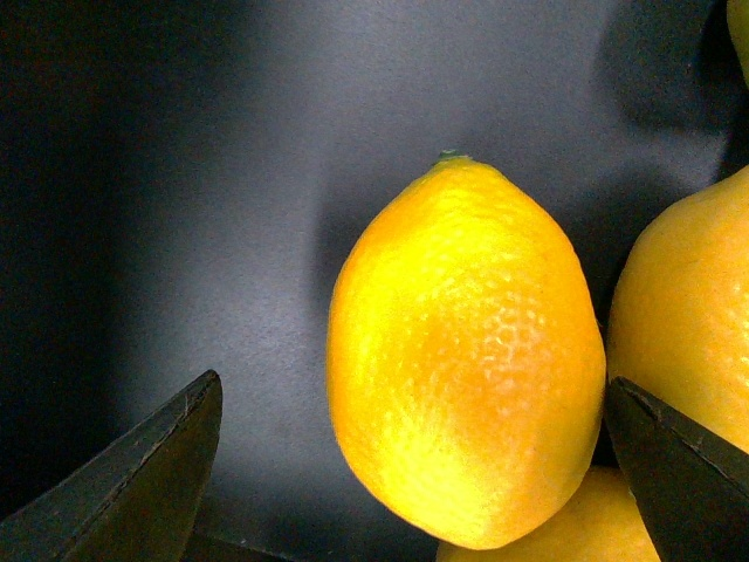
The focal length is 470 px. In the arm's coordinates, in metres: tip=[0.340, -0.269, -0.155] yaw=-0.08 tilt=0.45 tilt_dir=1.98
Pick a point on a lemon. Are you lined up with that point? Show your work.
Lemon: pixel (468, 340)
Going straight down, the gripper lands at: (411, 391)
Error right in the picture ≈ 0.011 m
Error up in the picture ≈ 0.016 m
Picture right, in the arm's axes = (cos(yaw), sin(yaw)) = (cos(-0.08), sin(-0.08)) = (0.997, -0.080)
Picture up, in the arm's axes = (-sin(yaw), cos(yaw)) = (0.080, 0.997)
Move = error right × picture right + error up × picture up = 0.011 × (0.997, -0.080) + 0.016 × (0.080, 0.997) = (0.012, 0.015) m
Goal = tip + move = (0.340, -0.269) + (0.012, 0.015) = (0.352, -0.254) m
Distance to move = √(0.012² + 0.015²) = 0.019 m
Lined up (within 0.02 m)? 0.019 < 0.02, so yes
